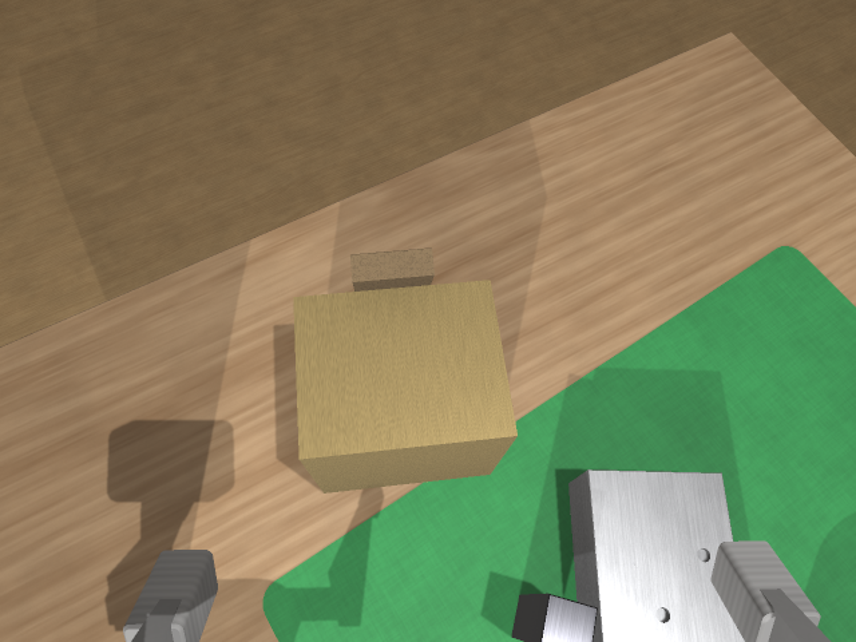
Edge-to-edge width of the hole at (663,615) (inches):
0.3 in
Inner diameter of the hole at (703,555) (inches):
0.3 in
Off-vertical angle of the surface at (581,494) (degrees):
0°
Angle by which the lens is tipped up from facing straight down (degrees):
24°
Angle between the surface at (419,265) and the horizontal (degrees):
16°
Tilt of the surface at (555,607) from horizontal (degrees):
1°
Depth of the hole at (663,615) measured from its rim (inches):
0.2 in
